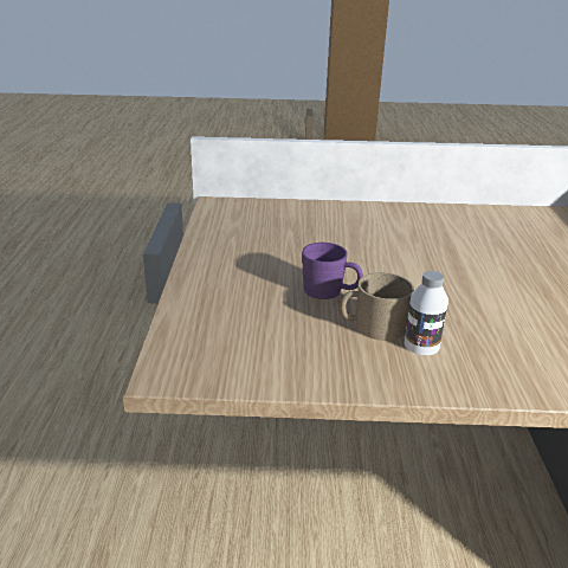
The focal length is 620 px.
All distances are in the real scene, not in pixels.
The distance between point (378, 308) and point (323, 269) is 14 cm.
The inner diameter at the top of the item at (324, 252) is 7 cm.
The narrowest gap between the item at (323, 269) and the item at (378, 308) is 4 cm.
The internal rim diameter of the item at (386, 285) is 8 cm.
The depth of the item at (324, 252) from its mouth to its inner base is 7 cm.
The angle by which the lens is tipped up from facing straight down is 60 degrees.
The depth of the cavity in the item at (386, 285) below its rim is 7 cm.
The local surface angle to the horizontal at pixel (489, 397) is 0 degrees.
